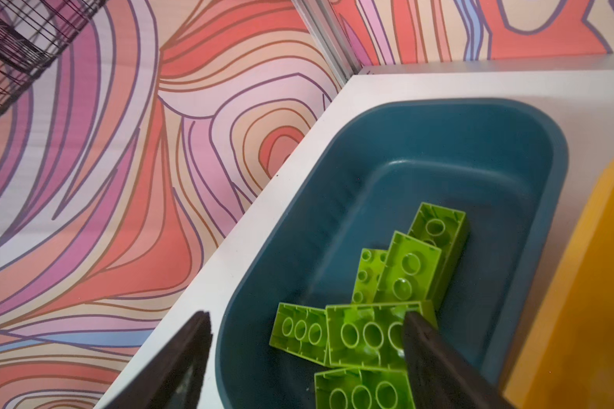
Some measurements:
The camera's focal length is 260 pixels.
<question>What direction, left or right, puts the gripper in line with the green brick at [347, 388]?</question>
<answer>right</answer>
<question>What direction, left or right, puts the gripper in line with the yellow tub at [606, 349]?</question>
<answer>right</answer>
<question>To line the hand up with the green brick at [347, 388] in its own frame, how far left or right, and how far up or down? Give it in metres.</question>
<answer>right 0.030 metres / down 0.100 metres</answer>
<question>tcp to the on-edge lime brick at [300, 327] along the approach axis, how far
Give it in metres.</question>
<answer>0.073 metres</answer>
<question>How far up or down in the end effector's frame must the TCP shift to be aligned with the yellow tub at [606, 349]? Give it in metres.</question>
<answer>down 0.038 metres</answer>
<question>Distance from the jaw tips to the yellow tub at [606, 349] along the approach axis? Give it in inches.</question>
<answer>0.5 inches</answer>
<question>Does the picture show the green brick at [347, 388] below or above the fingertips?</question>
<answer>below</answer>
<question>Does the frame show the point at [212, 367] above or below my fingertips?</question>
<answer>below</answer>
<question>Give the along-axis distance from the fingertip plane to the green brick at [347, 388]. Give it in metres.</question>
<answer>0.029 metres</answer>
